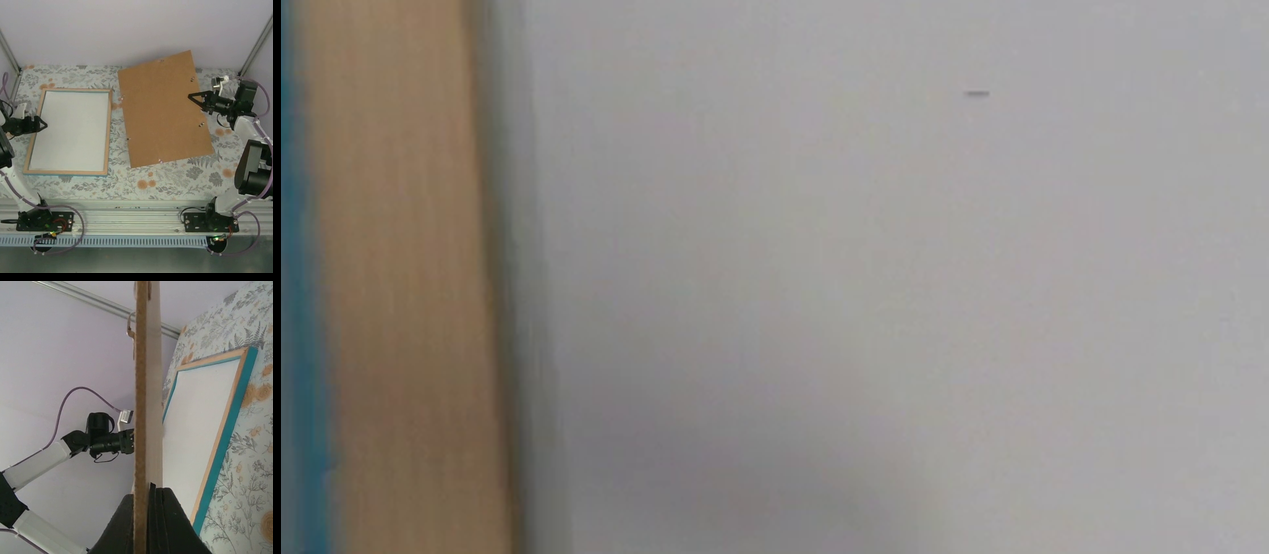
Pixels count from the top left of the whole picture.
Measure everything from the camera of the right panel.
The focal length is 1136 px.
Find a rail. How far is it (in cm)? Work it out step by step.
Location: (418, 476)
Edges: (334, 455), (511, 439)
Span in pixels = √((511 - 334)² + (455 - 439)²) = 178 px
Real span ≈ 1.6 cm
Distance from the camera = focal length × real span / span in pixels = 1136 × 1.6 / 178 = 10.2 cm
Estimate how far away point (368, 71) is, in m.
0.104
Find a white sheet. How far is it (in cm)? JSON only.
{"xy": [1137, 343], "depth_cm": 15.3}
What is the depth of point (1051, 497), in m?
0.145
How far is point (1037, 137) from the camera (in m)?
0.146
